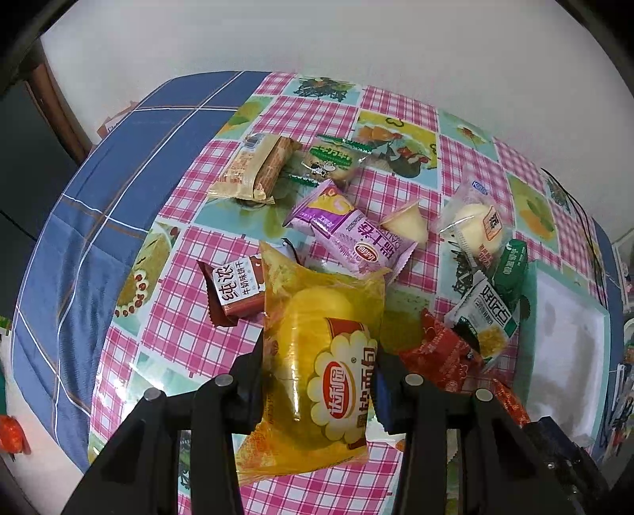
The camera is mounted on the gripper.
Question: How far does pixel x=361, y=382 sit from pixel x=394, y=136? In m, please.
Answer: 0.299

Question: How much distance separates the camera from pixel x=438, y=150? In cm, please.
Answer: 26.8

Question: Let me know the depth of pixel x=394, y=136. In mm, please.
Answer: 270

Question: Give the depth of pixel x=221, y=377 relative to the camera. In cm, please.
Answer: 7.6

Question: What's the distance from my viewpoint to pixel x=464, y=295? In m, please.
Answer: 0.205

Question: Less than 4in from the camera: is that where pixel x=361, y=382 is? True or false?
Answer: true

